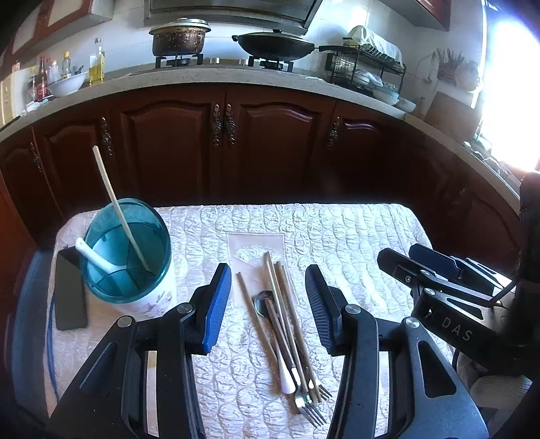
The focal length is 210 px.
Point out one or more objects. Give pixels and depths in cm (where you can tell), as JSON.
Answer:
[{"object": "black phone", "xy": [69, 294]}, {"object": "white spoon", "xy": [96, 255], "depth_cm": 18.1}]

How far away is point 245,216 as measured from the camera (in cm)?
36.0

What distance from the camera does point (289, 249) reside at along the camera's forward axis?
0.37m

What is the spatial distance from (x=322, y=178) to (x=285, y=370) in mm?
791

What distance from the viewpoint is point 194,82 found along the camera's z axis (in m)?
0.49

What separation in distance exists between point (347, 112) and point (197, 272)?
2.444 feet

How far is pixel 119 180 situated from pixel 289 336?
0.75 metres

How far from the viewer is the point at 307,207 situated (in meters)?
0.40

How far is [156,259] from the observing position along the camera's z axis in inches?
8.97

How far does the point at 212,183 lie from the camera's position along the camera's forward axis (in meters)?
0.76

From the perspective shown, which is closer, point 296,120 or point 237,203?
point 296,120

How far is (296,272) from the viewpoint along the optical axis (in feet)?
1.13

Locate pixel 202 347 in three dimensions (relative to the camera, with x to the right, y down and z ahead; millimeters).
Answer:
(-24, 47, 64)

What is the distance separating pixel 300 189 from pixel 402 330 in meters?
0.85

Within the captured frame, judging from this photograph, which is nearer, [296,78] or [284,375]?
[284,375]

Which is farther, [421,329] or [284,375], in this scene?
[284,375]

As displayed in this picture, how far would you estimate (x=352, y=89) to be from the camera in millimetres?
896

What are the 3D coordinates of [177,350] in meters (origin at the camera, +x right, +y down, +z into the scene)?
(-0.030, 0.043, 0.055)
